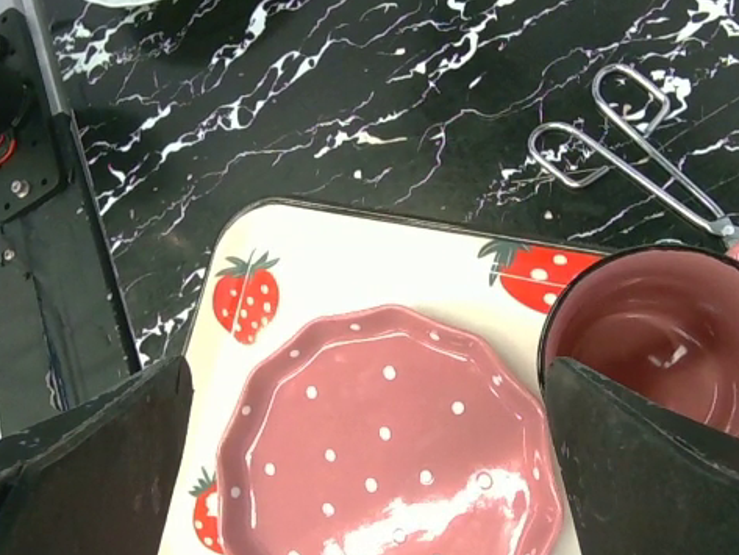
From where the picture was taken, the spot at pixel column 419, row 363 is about 35.0cm away.
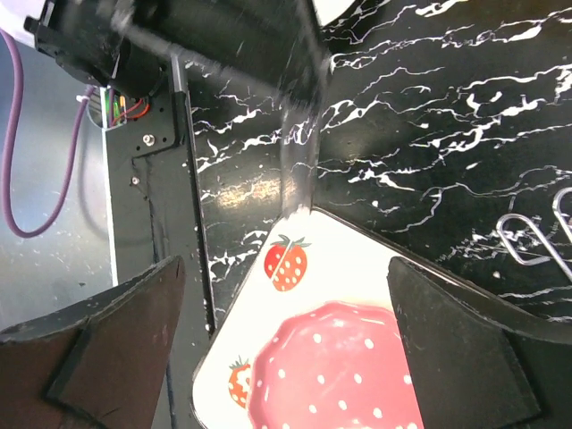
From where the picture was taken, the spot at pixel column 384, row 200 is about 35.0cm away.
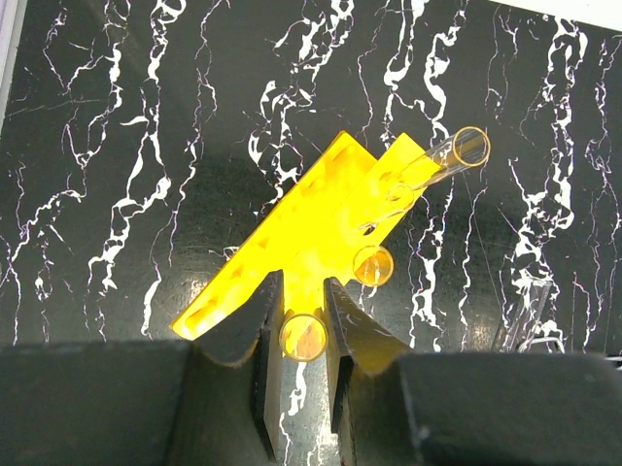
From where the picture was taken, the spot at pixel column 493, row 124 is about 37.3cm away.
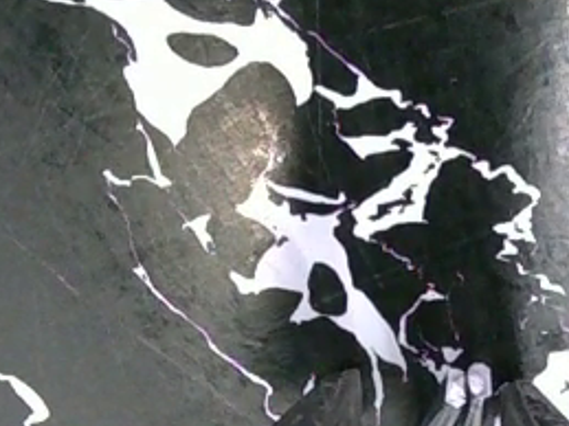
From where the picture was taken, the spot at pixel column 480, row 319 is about 14.1cm away.
